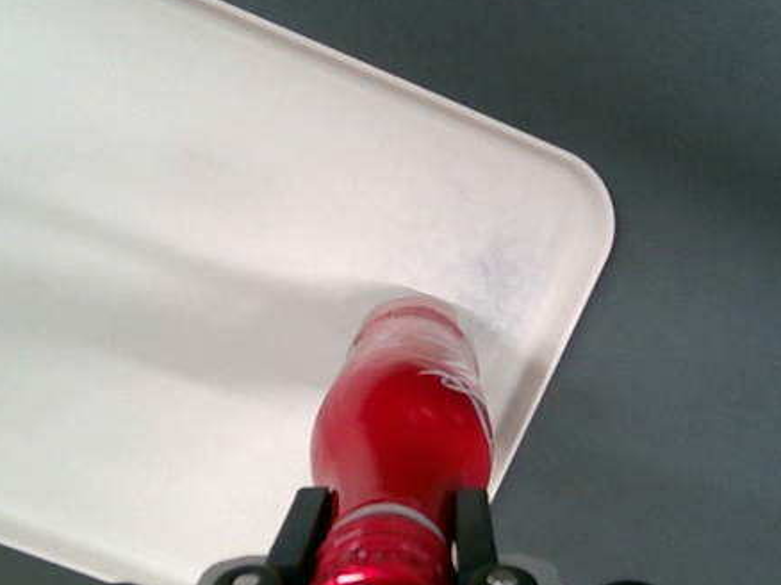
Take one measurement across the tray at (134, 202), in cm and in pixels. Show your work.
Physical span ≈ 27.3 cm
Edges: (16, 546), (248, 14)
Span in the image = sqrt((248 - 16)^2 + (546 - 14)^2) = 580 px
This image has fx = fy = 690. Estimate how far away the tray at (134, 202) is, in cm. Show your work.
Depth = focal length * physical span / span in the image = 690 * 27.3 / 580 = 32.5 cm
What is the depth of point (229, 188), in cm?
30.0
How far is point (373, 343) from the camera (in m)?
0.221
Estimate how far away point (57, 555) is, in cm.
33.1
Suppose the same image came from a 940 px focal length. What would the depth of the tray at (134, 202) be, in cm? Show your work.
Depth = focal length * physical span / span in the image = 940 * 27.3 / 580 = 44.2 cm
